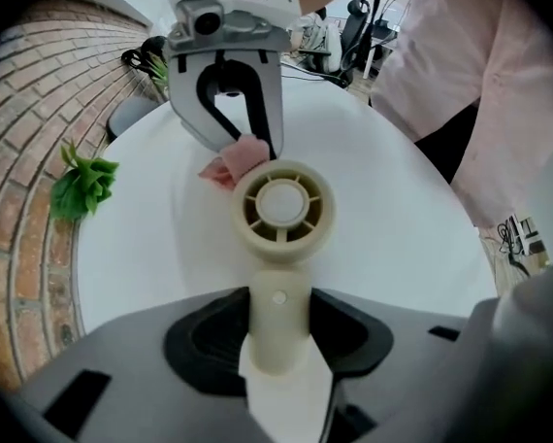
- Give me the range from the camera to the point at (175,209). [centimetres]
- Roughly 14.4 centimetres.
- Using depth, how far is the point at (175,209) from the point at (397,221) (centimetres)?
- Just about 23.5 centimetres.
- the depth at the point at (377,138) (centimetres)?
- That's 15.7 centimetres.
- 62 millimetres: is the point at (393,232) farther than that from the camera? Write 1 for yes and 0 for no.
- 1
